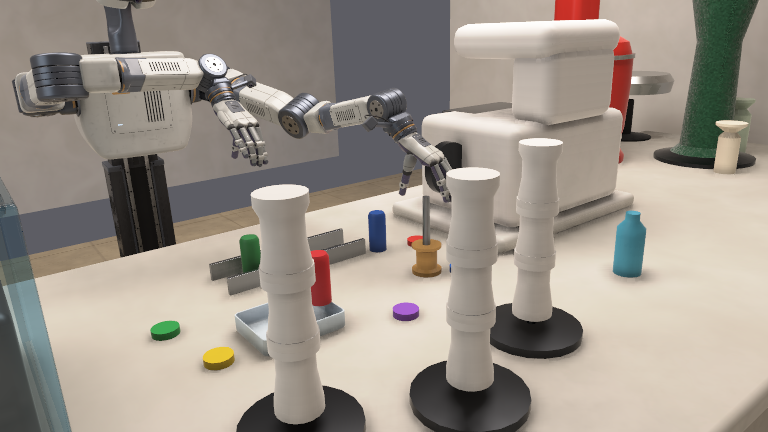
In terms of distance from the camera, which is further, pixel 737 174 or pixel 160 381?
pixel 737 174

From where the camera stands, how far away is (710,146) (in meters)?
2.179

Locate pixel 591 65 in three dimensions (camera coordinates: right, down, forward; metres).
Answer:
(0.523, -0.379, 1.438)

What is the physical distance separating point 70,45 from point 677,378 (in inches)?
189.99

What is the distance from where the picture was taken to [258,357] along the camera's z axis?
0.990 m

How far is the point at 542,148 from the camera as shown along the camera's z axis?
0.902m

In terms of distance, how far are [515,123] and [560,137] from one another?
133 mm

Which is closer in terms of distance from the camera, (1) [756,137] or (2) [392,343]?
(2) [392,343]

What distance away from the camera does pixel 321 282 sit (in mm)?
1076

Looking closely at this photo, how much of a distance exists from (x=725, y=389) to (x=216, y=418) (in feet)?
2.501

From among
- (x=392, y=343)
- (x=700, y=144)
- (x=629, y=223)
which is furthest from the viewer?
(x=700, y=144)

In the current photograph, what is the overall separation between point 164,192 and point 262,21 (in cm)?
393.7

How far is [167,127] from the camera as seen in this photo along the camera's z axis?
1.581m

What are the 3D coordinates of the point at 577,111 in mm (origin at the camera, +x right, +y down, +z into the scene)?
(491, -265, 1448)

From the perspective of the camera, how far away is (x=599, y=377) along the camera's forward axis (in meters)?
0.901

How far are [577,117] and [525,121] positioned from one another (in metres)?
0.141

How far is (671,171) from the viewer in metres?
2.110

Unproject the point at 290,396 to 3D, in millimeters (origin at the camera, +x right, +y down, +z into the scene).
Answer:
(-123, 237, 748)

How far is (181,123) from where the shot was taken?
1.609 m

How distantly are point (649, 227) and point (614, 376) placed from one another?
76.9cm

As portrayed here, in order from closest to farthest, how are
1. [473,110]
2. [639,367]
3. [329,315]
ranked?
[639,367]
[329,315]
[473,110]

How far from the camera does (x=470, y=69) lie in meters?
4.064
